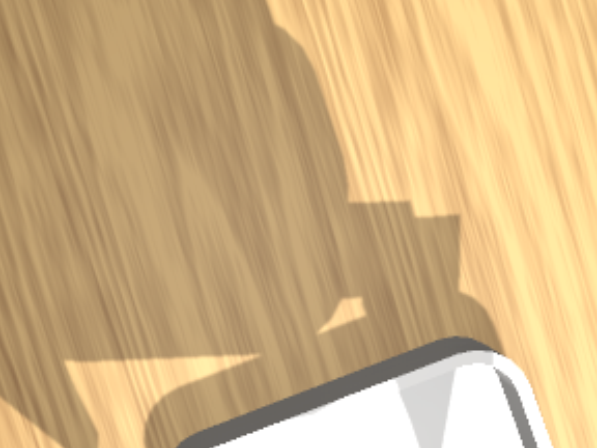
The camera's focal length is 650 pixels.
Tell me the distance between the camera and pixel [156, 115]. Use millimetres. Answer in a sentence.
It's 146 millimetres away.
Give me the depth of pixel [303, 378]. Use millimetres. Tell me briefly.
Looks like 152 millimetres.
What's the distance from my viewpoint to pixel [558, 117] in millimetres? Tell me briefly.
Roughly 154 millimetres from the viewpoint.
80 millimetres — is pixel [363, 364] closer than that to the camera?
no
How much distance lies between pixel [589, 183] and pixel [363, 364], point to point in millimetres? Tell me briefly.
Somewhere around 68 millimetres.
